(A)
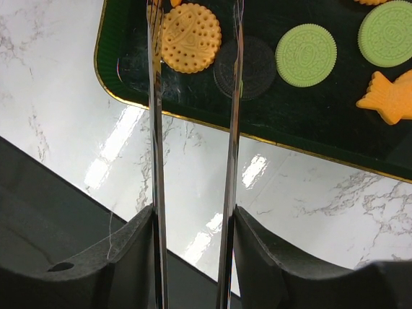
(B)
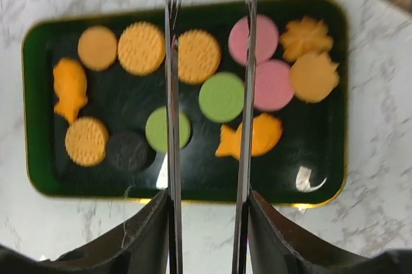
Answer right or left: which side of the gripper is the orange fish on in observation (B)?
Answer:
left
